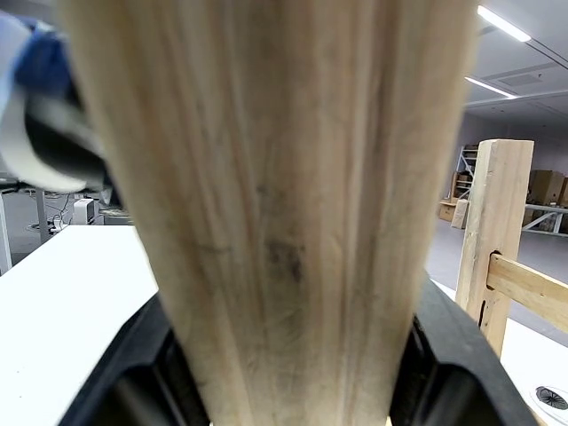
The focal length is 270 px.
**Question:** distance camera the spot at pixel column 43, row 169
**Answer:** approx. 13.5 centimeters

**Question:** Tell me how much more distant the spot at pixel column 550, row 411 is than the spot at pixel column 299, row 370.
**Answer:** approx. 18.4 centimeters

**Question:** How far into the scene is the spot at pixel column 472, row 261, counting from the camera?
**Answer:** approx. 22.6 centimeters

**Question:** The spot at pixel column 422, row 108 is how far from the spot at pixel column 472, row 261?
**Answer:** approx. 23.0 centimeters

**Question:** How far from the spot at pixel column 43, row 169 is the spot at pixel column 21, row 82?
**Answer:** approx. 4.1 centimeters

